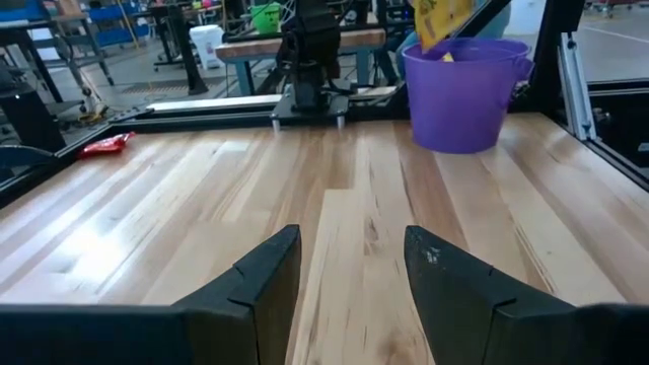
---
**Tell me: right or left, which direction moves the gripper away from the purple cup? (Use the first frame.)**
left

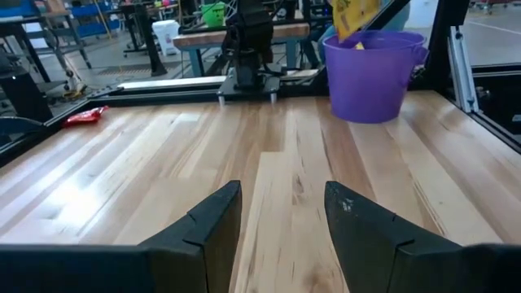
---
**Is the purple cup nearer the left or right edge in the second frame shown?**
right

